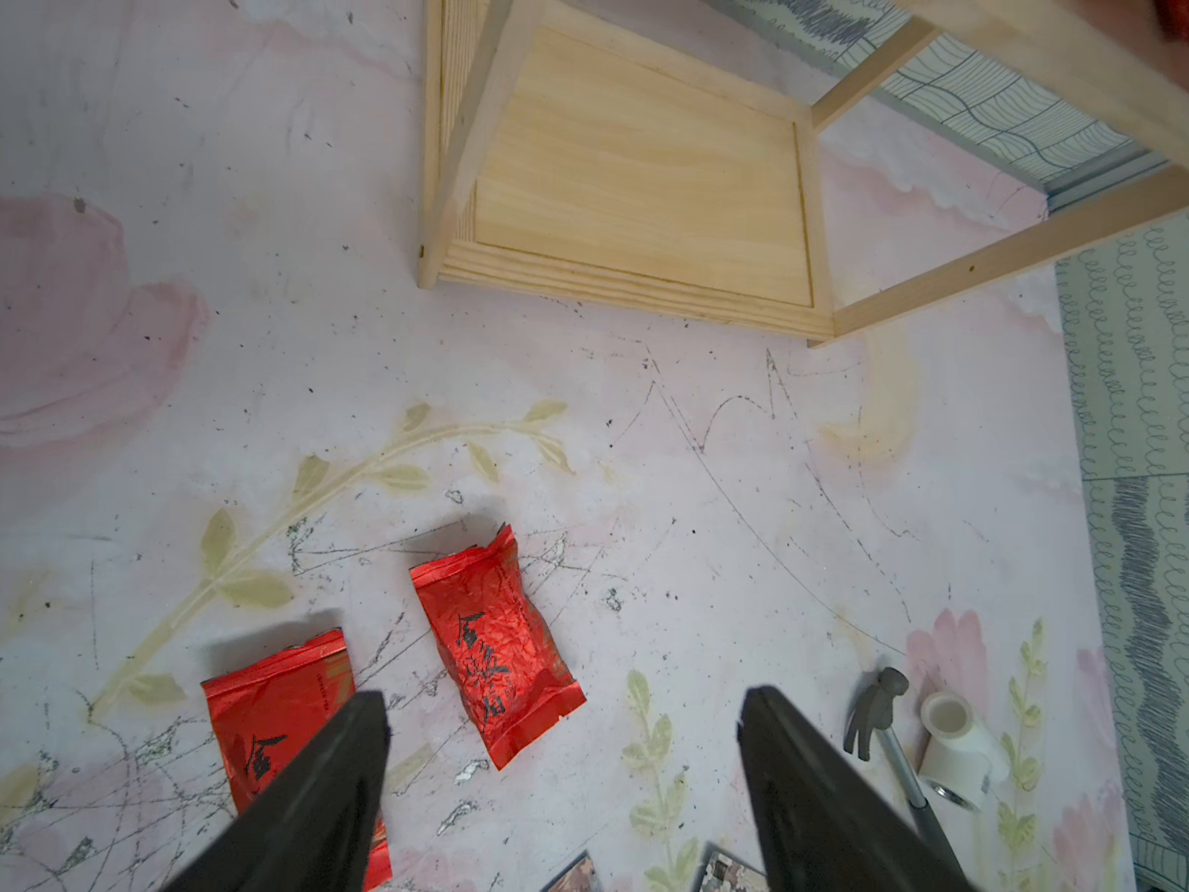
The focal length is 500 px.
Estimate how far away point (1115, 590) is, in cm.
56.1
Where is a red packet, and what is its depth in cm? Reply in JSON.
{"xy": [522, 692], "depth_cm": 24.3}
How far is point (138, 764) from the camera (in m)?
0.203
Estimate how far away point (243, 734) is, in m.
0.206
